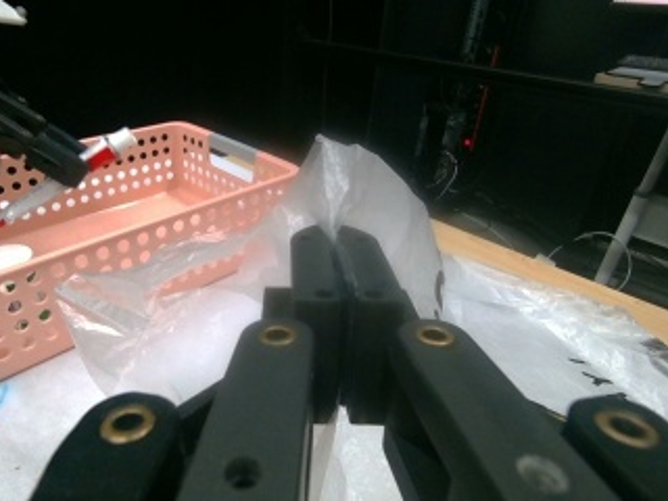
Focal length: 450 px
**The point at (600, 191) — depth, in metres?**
1.59 m

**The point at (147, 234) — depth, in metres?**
0.31 m

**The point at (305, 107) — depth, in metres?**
1.47 m

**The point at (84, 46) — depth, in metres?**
1.01 m

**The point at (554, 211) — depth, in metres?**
1.75 m

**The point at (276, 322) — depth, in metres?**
0.07 m

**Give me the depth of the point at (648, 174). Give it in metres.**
1.41 m

